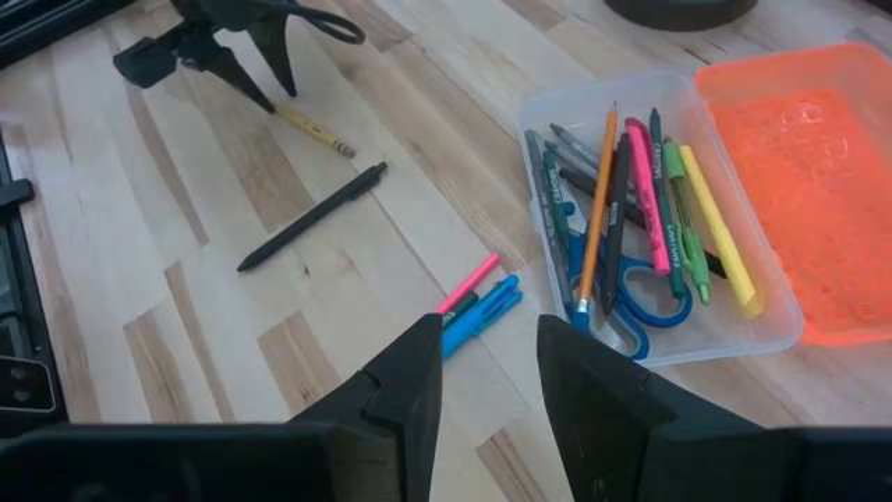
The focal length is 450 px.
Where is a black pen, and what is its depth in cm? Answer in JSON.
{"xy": [367, 180], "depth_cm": 37.4}
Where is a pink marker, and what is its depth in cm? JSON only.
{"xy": [636, 130], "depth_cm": 34.5}
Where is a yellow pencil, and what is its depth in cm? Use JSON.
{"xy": [296, 119], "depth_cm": 41.5}
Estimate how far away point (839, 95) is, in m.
0.350
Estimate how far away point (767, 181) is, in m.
0.329
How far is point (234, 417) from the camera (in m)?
0.309
